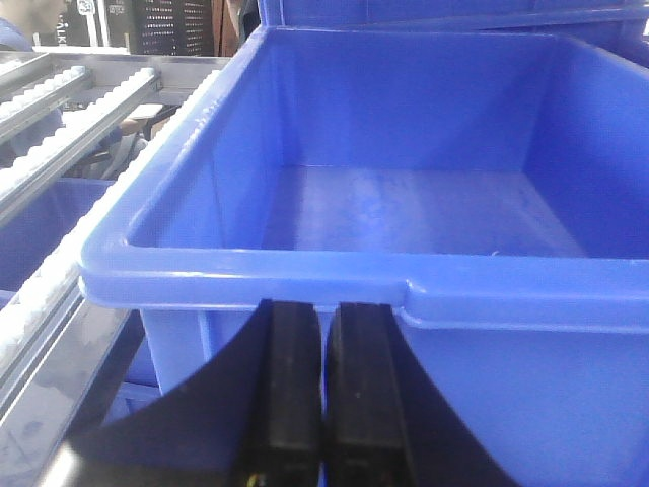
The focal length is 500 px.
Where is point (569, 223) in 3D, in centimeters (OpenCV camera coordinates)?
(26.0, 0.2, 51.1)

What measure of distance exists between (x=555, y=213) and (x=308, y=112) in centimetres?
30.2

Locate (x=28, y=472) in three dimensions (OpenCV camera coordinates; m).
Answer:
(-0.157, 0.139, 0.278)

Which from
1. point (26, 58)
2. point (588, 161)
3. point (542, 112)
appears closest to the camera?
point (588, 161)

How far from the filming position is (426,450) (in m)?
0.069

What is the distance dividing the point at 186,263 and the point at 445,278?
88 millimetres

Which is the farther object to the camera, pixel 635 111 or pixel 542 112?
pixel 542 112

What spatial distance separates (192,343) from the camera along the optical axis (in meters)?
0.192

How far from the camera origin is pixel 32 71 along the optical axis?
103.0 centimetres

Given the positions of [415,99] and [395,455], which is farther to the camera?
[415,99]

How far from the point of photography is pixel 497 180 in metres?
0.615

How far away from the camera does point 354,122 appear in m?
0.614

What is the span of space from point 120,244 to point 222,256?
0.040 m

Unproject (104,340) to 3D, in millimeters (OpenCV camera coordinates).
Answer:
(-145, 83, 351)

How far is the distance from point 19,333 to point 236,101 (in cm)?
25.0

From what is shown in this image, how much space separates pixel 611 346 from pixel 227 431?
0.527 ft

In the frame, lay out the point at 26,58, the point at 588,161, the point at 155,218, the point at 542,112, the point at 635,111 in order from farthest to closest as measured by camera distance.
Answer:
1. the point at 26,58
2. the point at 542,112
3. the point at 588,161
4. the point at 635,111
5. the point at 155,218

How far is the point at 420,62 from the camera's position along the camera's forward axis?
1.898ft

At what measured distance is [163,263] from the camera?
17.2 centimetres

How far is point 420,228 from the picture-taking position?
0.523 m

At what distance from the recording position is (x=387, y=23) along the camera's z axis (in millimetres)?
586

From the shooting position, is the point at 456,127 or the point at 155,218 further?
the point at 456,127

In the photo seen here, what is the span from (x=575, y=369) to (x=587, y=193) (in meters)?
0.349
